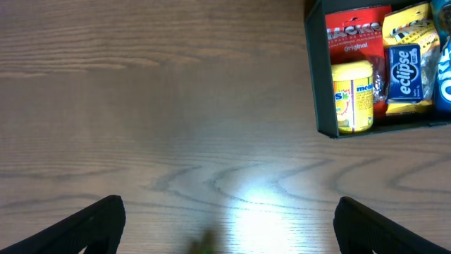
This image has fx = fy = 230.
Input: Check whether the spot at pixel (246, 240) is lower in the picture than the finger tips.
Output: Yes.
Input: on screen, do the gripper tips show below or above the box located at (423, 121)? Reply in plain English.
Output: The gripper tips appear below the box located at (423, 121) in the camera image.
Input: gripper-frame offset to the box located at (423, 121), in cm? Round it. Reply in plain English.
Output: Shift 27 centimeters to the right, 6 centimeters down and 22 centimeters forward.
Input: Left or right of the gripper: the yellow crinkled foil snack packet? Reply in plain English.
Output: Should be right.
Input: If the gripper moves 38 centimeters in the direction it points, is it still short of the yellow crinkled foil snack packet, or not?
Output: No.
